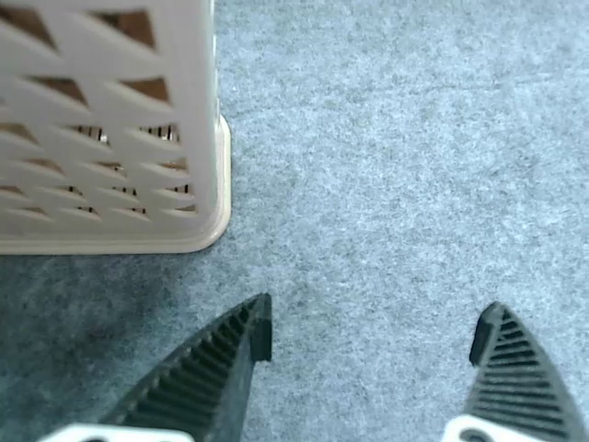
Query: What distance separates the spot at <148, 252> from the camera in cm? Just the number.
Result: 16.1
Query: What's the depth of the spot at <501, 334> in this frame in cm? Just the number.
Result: 10.1
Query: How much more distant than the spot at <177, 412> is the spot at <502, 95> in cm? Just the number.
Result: 15.5
